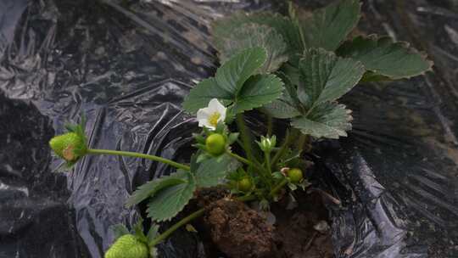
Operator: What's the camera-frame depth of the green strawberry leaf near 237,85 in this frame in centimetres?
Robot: 66.6 cm.
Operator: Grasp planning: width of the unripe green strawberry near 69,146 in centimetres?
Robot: 2.0 cm.
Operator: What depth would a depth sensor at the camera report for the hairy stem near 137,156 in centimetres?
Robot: 63.6 cm.
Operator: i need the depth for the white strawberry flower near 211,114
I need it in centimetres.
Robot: 64.1 cm.
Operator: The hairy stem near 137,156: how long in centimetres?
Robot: 7.5 cm.
